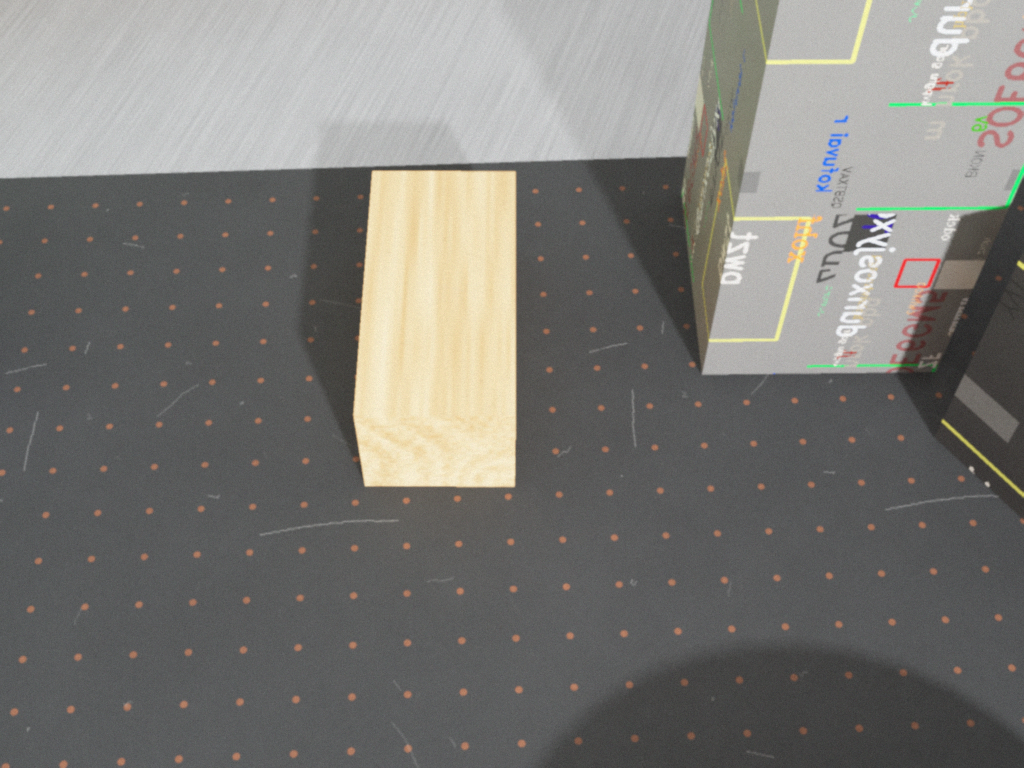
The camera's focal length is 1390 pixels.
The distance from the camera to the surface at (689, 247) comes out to 17.4 inches.
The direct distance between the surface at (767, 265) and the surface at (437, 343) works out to 3.6 inches.
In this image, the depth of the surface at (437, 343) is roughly 14.9 inches.
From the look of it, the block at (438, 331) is 15.0 inches from the camera.
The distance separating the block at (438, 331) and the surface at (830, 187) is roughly 4.4 inches.
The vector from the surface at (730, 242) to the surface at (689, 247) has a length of 2.9 inches.
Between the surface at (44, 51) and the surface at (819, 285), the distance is 11.5 inches.
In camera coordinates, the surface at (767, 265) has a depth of 14.8 inches.
